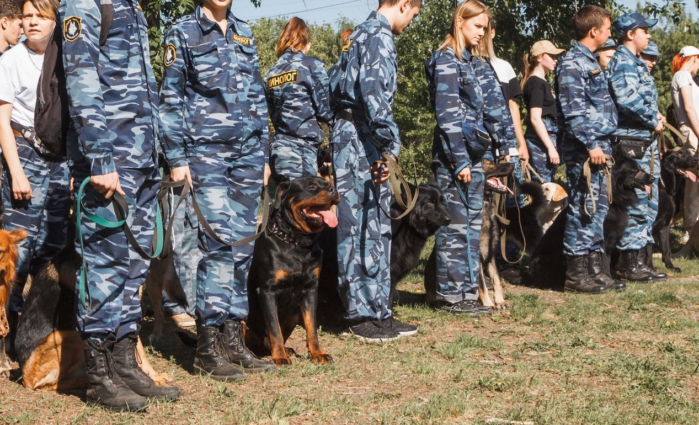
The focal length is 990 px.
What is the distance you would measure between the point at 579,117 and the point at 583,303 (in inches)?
65.5

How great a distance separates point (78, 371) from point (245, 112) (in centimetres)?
182

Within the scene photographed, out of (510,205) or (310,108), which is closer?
(310,108)

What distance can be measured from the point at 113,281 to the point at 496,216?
14.2 ft

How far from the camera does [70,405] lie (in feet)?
17.6

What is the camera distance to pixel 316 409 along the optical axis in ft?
17.4

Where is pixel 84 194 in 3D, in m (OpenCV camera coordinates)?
(-1.37, -0.09, 5.02)

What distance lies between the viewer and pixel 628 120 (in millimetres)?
9626

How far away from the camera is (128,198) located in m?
5.09

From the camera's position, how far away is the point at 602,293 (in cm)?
939

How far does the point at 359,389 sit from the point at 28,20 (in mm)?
3060

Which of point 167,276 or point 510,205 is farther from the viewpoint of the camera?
point 510,205

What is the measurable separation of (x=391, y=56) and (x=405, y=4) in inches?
17.8

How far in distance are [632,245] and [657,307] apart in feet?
4.59

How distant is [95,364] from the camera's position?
5.26 m

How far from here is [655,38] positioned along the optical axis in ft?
174

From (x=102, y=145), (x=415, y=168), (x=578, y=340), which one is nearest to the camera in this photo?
(x=102, y=145)

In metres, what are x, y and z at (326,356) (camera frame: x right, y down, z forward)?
(-0.16, 0.92, 6.50)

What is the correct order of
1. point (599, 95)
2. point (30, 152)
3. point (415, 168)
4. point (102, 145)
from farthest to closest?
1. point (415, 168)
2. point (599, 95)
3. point (30, 152)
4. point (102, 145)

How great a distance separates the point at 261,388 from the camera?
5777 millimetres

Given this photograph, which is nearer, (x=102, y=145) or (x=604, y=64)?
(x=102, y=145)

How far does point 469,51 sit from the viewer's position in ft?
26.8

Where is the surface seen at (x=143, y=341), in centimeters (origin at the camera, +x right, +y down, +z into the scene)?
(-150, 94, 718)
